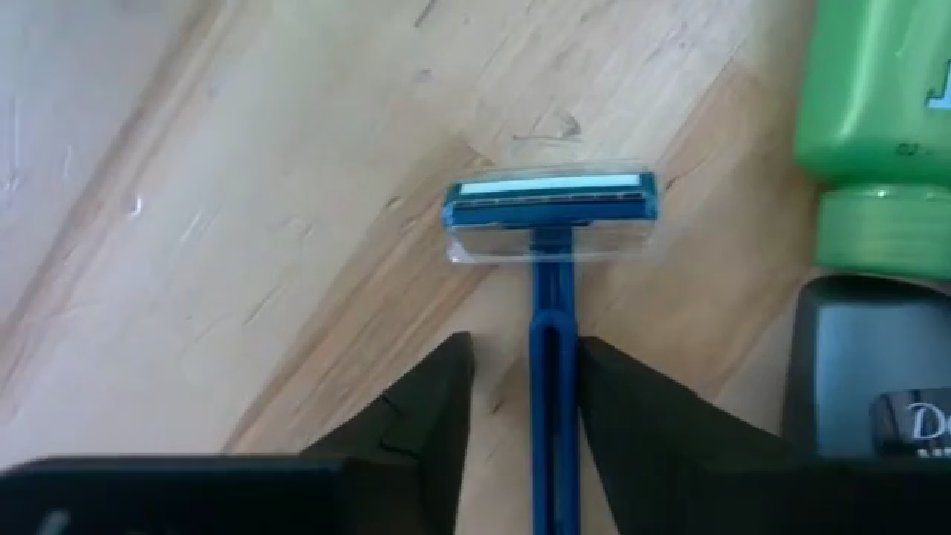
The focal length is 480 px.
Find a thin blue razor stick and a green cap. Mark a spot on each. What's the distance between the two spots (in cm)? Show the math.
Thin blue razor stick: pixel (553, 333), depth: about 8.3 cm
Green cap: pixel (883, 222), depth: about 7.7 cm
Gap in the image plane: about 5.6 cm
Depth gap = 8.3 - 7.7 = 0.6 cm
Total distance = sqrt(gap in the image plane^2 + depth gap^2) = sqrt(5.6^2 + 0.6^2) = 5.6 cm
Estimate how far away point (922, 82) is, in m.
0.072
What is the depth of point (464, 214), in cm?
7.7
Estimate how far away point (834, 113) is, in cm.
7.4
